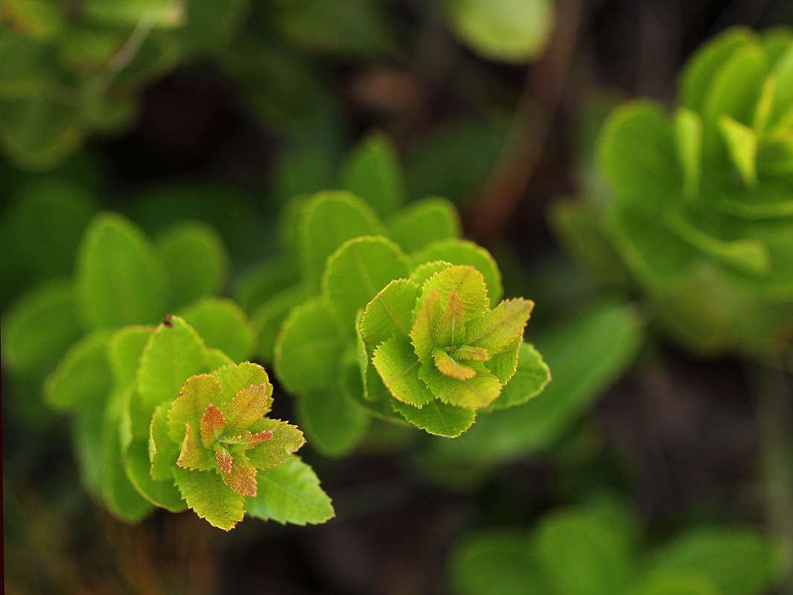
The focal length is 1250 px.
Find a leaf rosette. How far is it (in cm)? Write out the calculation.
Pixel: (737, 185)
Endpoints: (686, 343), (788, 30)
Size in pixels = √((788 - 686)² + (343 - 30)²) = 329 px
Real size ≈ 5.9 cm
Distance from the camera = focal length × real size / size in pixels = 1250 × 5.9 / 329 = 22.4 cm
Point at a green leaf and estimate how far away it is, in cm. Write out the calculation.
Pixel: (119, 275)
Endpoints: (106, 214), (129, 323)
Size in pixels = √((129 - 106)² + (323 - 214)²) = 111 px
Real size ≈ 1.9 cm
Distance from the camera = focal length × real size / size in pixels = 1250 × 1.9 / 111 = 21.4 cm
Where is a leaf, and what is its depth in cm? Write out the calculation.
Pixel: (560, 394)
Endpoints: (460, 465), (635, 313)
Size in pixels = √((635 - 460)² + (465 - 313)²) = 232 px
Real size ≈ 4.6 cm
Distance from the camera = focal length × real size / size in pixels = 1250 × 4.6 / 232 = 24.8 cm
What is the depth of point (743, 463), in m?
0.330
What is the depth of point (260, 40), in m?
0.282
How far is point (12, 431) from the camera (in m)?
0.287
